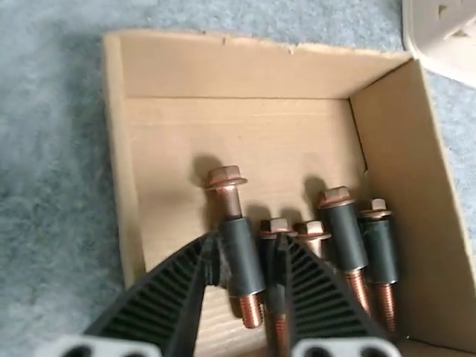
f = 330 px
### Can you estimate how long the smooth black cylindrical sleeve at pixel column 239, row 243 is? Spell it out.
Three centimetres

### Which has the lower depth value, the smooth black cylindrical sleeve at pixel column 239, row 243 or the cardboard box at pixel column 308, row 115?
The smooth black cylindrical sleeve

